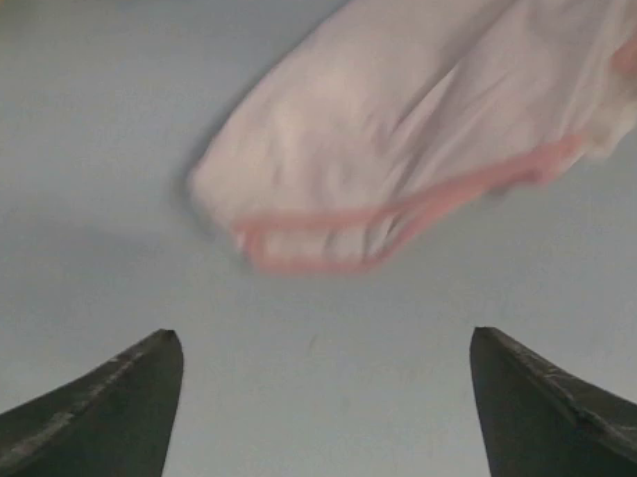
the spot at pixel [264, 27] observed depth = 35 cm
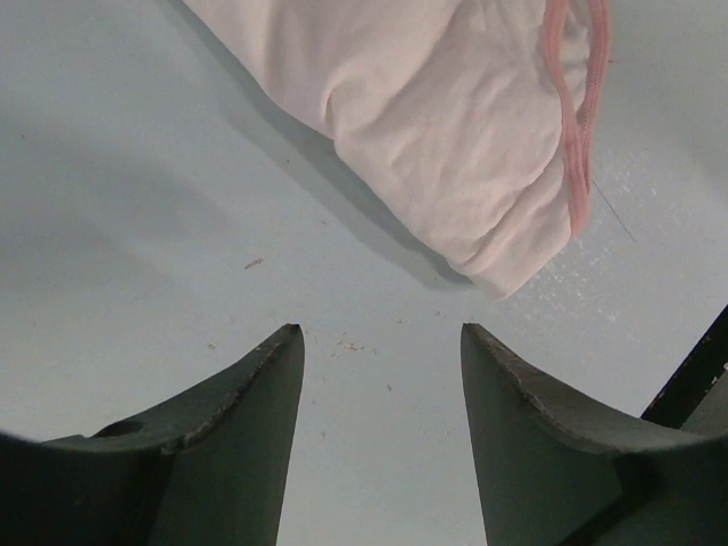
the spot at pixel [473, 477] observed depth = 26 cm
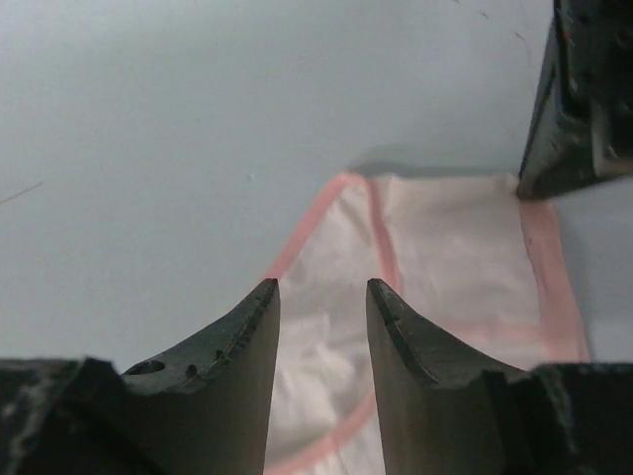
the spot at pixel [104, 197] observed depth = 20 cm
